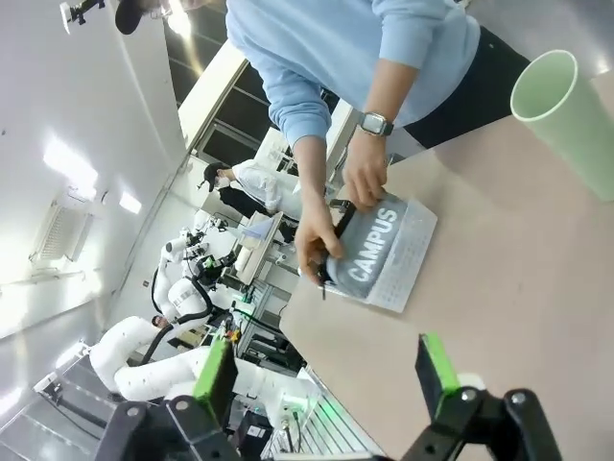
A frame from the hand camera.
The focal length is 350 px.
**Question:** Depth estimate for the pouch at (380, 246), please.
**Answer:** approximately 59.7 centimetres

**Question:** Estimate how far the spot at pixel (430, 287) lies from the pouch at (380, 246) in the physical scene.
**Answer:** approximately 11.4 centimetres

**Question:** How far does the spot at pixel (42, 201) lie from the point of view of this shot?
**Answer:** approximately 232.9 centimetres

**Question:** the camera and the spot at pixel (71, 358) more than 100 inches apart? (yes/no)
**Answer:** yes

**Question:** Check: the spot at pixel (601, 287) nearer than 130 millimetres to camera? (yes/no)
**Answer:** no

